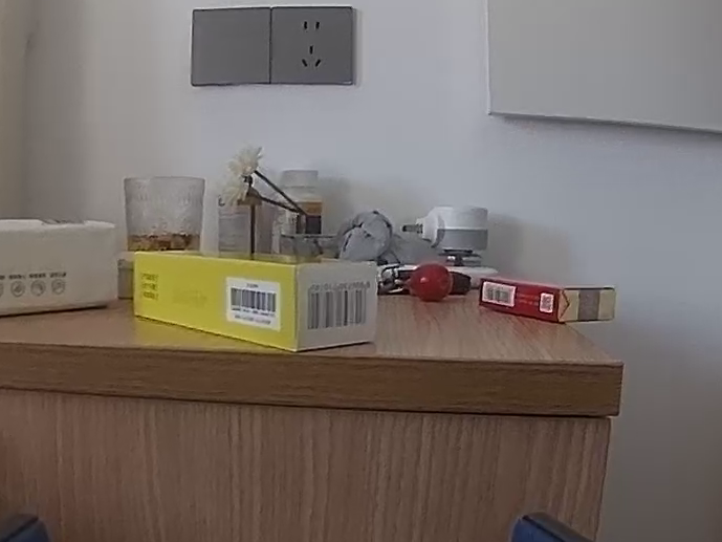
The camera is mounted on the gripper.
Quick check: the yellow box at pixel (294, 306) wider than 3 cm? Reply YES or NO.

YES

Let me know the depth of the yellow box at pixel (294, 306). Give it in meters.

About 0.35 m from the camera.

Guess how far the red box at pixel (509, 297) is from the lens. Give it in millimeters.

Maybe 500 mm.

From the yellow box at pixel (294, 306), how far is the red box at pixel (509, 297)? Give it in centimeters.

Roughly 21 cm.

